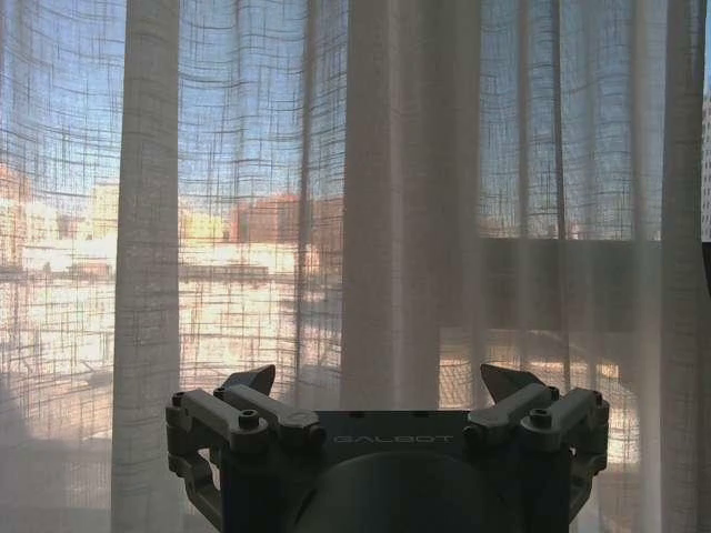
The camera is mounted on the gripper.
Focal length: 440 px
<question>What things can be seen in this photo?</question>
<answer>A dark robot gripper, sheer curtains, and buildings under a blue sky outside.</answer>
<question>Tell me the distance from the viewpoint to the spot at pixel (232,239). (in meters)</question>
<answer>2.27</answer>
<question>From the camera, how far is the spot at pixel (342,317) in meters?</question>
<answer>2.16</answer>
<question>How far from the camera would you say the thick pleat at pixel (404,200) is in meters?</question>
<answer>2.18</answer>
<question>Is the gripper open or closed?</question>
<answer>It's open.</answer>
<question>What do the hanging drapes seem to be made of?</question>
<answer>They seem to be made of a thin, see-through woven fabric.</answer>
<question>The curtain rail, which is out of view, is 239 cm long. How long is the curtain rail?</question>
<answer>239 cm</answer>
